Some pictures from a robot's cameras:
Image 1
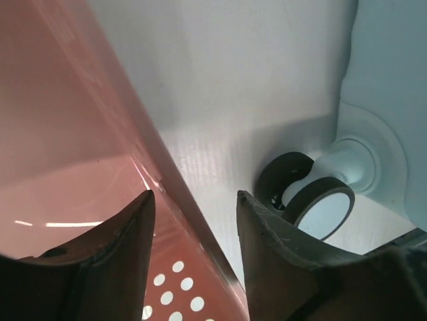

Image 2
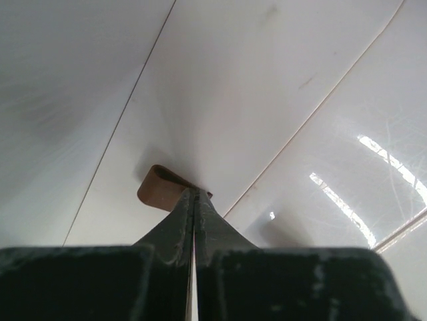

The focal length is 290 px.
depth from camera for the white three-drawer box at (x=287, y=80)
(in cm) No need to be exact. 13 cm
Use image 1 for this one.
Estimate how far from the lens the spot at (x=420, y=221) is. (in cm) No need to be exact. 18 cm
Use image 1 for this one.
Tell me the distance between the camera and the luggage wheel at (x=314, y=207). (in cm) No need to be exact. 19 cm
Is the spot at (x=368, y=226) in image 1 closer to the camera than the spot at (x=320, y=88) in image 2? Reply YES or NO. NO
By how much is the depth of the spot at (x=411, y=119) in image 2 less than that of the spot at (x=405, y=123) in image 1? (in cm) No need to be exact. 5 cm
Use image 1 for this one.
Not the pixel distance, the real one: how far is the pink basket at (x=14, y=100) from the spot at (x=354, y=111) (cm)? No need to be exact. 21 cm
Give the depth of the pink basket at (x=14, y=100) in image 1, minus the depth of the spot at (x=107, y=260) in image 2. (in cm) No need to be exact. 10 cm
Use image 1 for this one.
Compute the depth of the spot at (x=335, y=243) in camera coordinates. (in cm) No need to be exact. 30 cm
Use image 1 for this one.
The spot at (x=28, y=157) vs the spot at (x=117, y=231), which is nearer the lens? The spot at (x=117, y=231)
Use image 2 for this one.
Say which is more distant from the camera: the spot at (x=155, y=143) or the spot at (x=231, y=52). The spot at (x=155, y=143)
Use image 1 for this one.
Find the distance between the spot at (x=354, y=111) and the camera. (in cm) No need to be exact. 21 cm
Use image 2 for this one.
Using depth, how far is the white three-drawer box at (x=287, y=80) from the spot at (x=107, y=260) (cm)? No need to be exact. 12 cm
